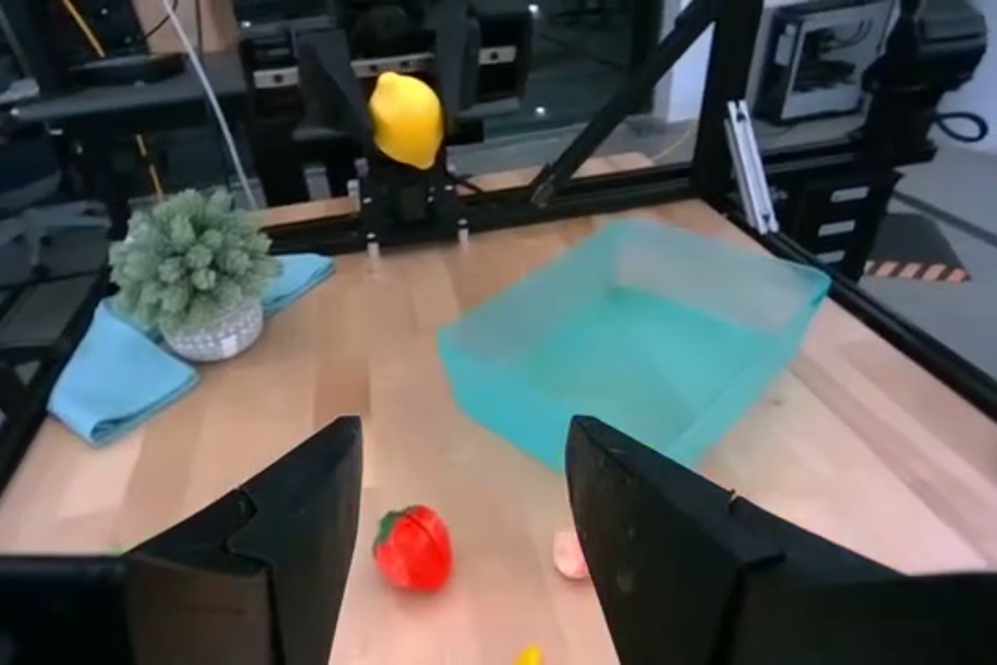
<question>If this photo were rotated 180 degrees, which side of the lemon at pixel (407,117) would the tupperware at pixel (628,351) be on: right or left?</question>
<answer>left</answer>
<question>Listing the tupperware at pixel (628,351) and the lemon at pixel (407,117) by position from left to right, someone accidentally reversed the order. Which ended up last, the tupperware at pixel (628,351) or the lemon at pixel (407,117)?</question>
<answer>the lemon</answer>
